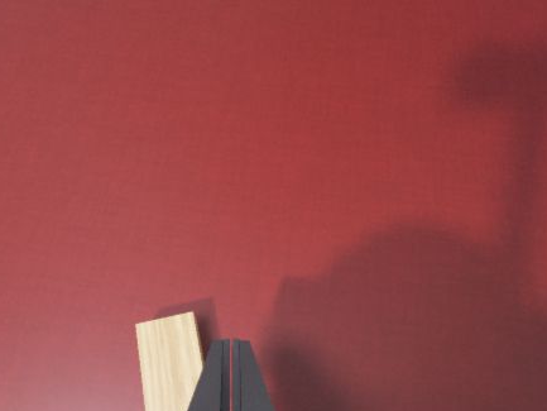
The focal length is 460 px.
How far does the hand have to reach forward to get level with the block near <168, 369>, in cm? Roughly 1.9 centimetres ahead of the tips.
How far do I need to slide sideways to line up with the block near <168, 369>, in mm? Close to 24 millimetres to the left.
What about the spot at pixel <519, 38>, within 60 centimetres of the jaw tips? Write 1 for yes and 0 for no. 1
